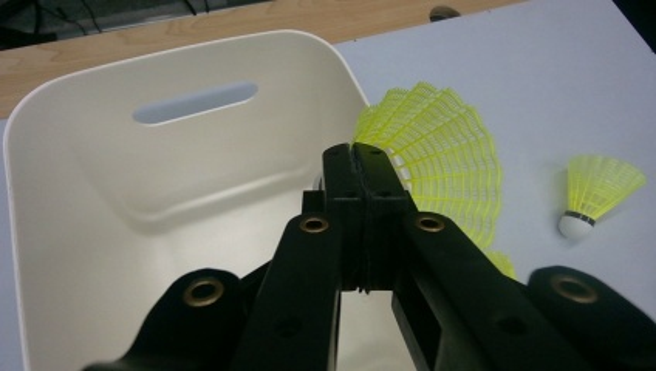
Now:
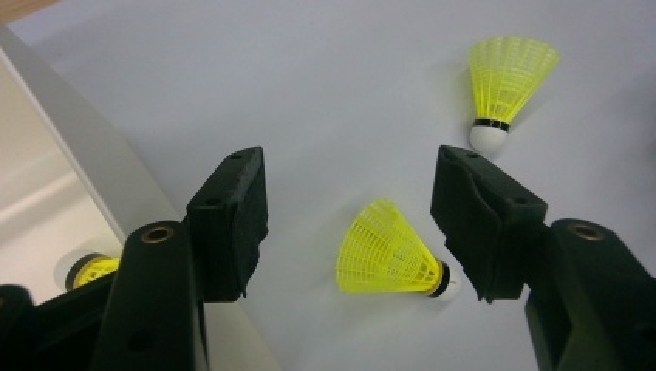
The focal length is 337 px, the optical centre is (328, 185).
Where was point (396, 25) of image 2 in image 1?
[514, 124]
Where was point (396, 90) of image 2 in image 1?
[507, 173]
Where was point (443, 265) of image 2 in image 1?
hidden
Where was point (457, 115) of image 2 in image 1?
[550, 203]
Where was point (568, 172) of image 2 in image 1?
[636, 271]
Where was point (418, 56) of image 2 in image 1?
[527, 151]
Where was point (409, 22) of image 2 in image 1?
[523, 124]
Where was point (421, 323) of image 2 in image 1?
hidden
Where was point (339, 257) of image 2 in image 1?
hidden
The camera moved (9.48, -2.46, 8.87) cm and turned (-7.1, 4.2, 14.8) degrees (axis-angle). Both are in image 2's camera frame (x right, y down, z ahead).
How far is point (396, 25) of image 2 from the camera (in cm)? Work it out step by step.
Match in image 1: (514, 124)
Lens distortion: small
Without the rotation = (514, 124) rotated by (7.1, -4.2, -14.8) degrees = (463, 40)
Disparity in x = 463 - 396 = 67 px
Pixels from centre = 463 - 328 = 135 px
Depth = (focal length * move right - pixels from centre * move ahead) / disparity = (337 * 9.48 - 135 * 8.87) / 67 = (3194.76 - 1197.45) / 67 = 1997.31 / 67 = 29.8 cm
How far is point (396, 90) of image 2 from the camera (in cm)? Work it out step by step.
Match in image 1: (507, 173)
Lens distortion: small
Without the rotation = (507, 173) rotated by (7.1, -4.2, -14.8) degrees = (466, 91)
Disparity in x = 466 - 396 = 70 px
Pixels from centre = 466 - 328 = 138 px
Depth = (focal length * move right - pixels from centre * move ahead) / disparity = (337 * 9.48 - 138 * 8.87) / 70 = (3194.76 - 1224.06) / 70 = 1970.7 / 70 = 28.2 cm
